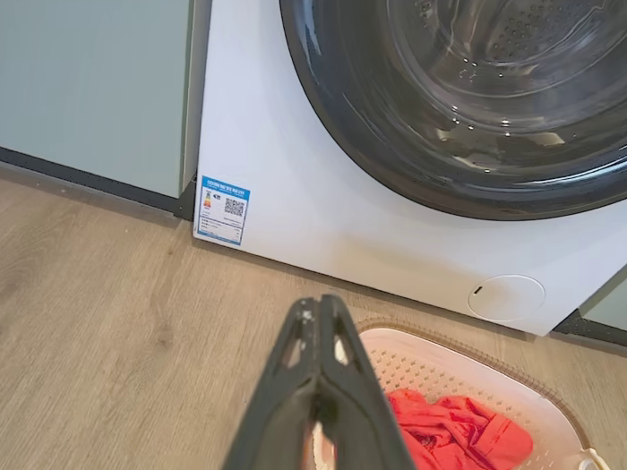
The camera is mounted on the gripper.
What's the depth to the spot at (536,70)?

45.7 centimeters

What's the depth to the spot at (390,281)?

68.5 centimeters

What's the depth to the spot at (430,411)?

50.2 centimeters

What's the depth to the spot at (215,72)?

50.3 centimeters

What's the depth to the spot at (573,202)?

48.8 centimeters

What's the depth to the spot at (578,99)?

45.8 centimeters

